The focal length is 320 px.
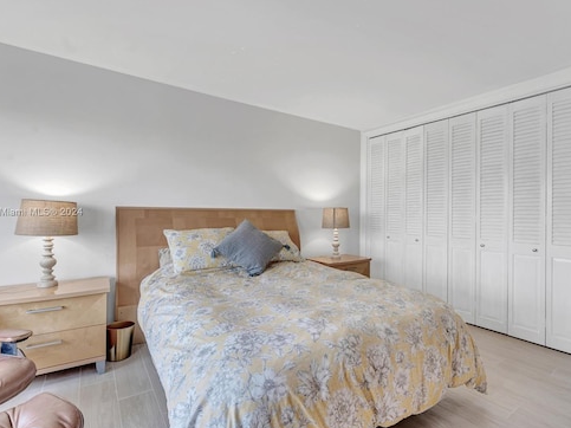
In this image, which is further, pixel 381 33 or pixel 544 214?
pixel 544 214

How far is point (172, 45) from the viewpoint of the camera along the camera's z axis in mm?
2549

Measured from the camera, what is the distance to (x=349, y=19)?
6.79 ft

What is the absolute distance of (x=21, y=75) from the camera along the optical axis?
274 cm

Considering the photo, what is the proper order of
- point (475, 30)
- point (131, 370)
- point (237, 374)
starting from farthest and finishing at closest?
point (131, 370), point (475, 30), point (237, 374)

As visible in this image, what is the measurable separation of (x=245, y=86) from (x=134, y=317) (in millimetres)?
2476

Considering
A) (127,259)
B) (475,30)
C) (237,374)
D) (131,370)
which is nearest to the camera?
(237,374)

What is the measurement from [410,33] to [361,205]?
2.83 m

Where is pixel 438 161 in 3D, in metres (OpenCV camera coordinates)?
(1.84, -0.63, 3.66)

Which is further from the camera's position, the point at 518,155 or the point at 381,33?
the point at 518,155

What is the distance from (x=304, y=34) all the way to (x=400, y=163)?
7.96ft

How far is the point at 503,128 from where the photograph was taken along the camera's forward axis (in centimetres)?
305

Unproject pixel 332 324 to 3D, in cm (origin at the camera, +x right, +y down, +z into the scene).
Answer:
(24, 55, 156)

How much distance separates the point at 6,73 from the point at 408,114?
3.93 m

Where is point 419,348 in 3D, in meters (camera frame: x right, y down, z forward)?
(0.73, 0.73, 1.67)

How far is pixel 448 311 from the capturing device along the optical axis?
1.91 meters

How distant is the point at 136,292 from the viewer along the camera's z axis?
10.1 feet

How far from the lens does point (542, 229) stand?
275cm

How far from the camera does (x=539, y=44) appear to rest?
224 centimetres

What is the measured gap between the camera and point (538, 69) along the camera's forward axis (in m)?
2.61

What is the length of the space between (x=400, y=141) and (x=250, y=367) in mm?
3709

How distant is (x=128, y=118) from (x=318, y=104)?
2.00 meters
